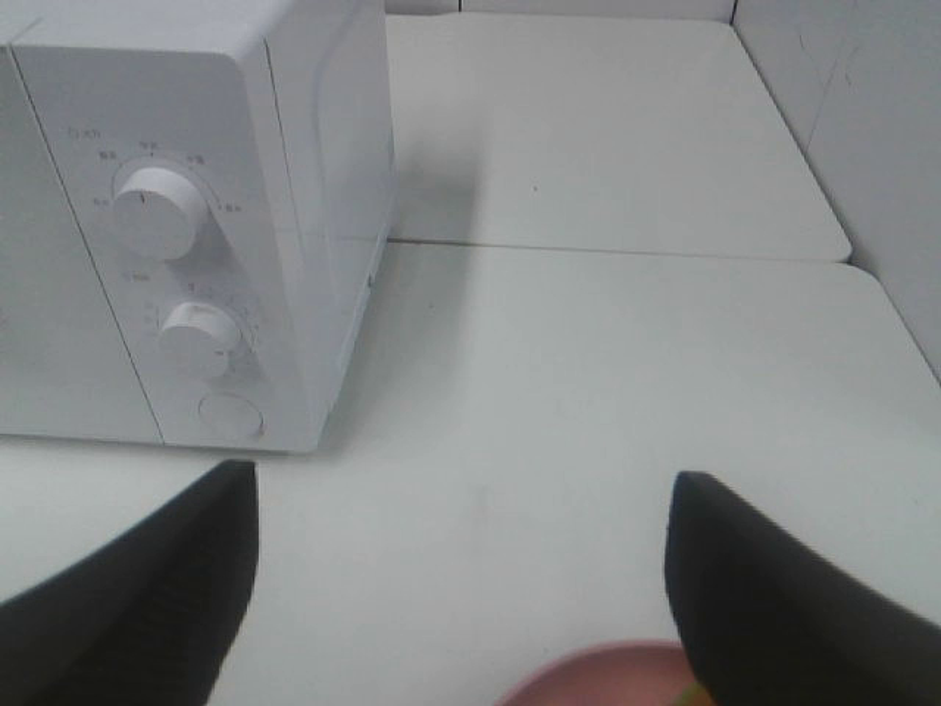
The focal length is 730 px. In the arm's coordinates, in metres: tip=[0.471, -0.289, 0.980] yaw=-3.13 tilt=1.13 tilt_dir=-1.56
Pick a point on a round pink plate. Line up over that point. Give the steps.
Round pink plate: pixel (625, 672)
Where the gripper would land: below the picture
Gap right in the picture ~ 0.078 m
Gap up in the picture ~ 0.057 m
Picture right, in the arm's axes = (cos(yaw), sin(yaw)) = (cos(-3.13), sin(-3.13)) = (-1.000, -0.012)
Picture up, in the arm's axes = (-sin(yaw), cos(yaw)) = (0.012, -1.000)
Move = gap right * picture right + gap up * picture up = 0.078 * (-1.000, -0.012) + 0.057 * (0.012, -1.000) = (-0.077, -0.058) m
Goal = tip + move = (0.471, -0.289) + (-0.077, -0.058) = (0.394, -0.347) m
Length of the move = sqrt((-0.077)**2 + (-0.058)**2) = 0.096 m
Lined up to begin with (within 0.02 m)? 0.096 >= 0.02, so no
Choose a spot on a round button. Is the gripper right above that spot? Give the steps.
Round button: pixel (162, 212)
Where the gripper would land: below the picture
Gap right in the picture ~ -0.127 m
Gap up in the picture ~ 0.191 m
Picture right, in the arm's axes = (cos(yaw), sin(yaw)) = (cos(-3.13), sin(-3.13)) = (-1.000, -0.012)
Picture up, in the arm's axes = (-sin(yaw), cos(yaw)) = (0.012, -1.000)
Move = gap right * picture right + gap up * picture up = -0.127 * (-1.000, -0.012) + 0.191 * (0.012, -1.000) = (0.129, -0.189) m
Goal = tip + move = (0.471, -0.289) + (0.129, -0.189) = (0.600, -0.478) m
Length of the move = sqrt(0.129**2 + (-0.189)**2) = 0.229 m
Lined up (within 0.02 m)? 0.229 >= 0.02, so no
